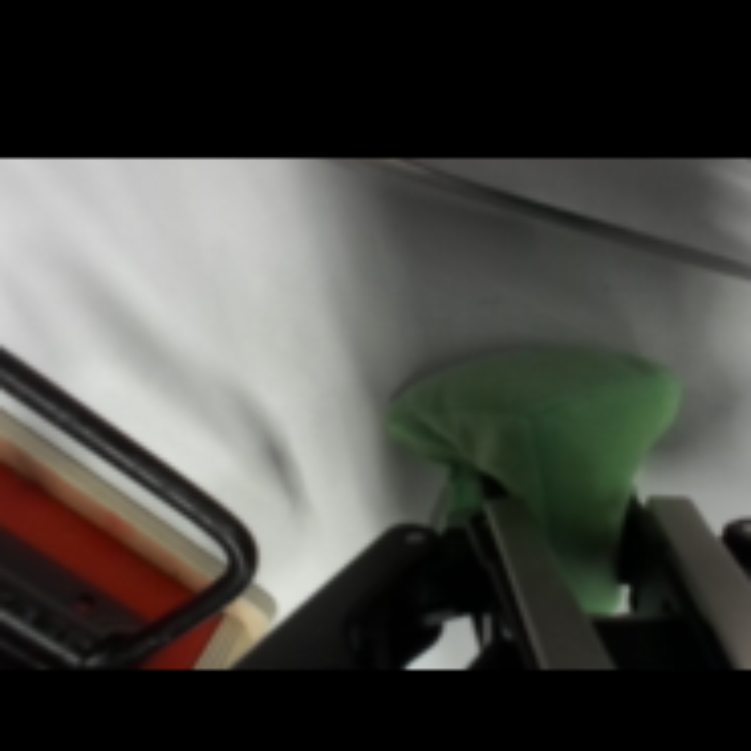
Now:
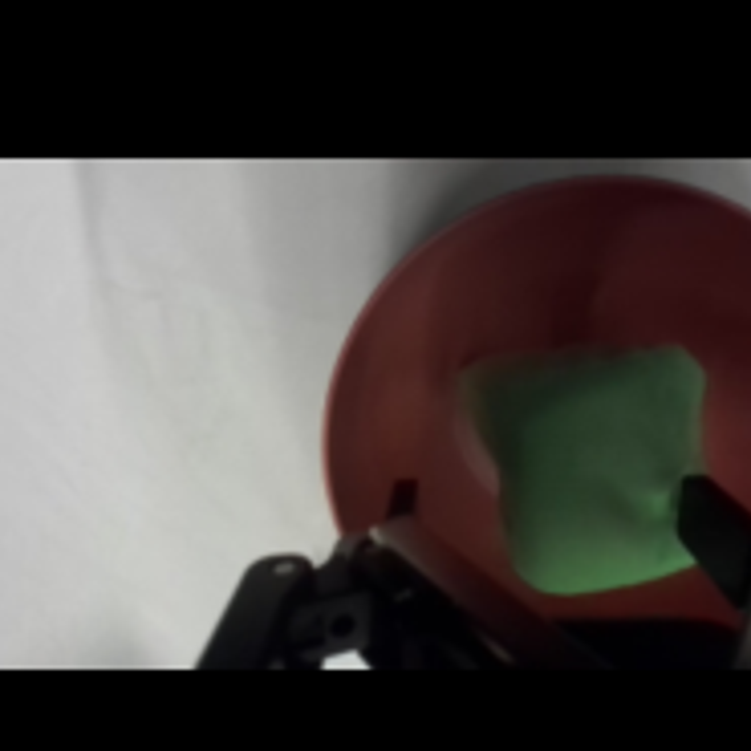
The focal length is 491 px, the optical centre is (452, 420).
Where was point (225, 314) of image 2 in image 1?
out of view
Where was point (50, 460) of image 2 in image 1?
out of view
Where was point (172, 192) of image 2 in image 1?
out of view
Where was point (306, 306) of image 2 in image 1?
out of view
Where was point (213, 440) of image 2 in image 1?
out of view
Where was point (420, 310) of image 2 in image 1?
out of view
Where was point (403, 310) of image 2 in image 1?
out of view
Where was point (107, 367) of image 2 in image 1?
out of view
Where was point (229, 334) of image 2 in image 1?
out of view
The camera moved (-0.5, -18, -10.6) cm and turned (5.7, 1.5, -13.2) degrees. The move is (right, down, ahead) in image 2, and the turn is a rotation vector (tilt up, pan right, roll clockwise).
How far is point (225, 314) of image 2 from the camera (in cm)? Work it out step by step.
Same point in image 1: out of view, so can't triangulate
Depth ≈ 21.2 cm
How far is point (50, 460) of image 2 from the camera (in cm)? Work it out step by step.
Same point in image 1: out of view, so can't triangulate
Depth ≈ 23.5 cm
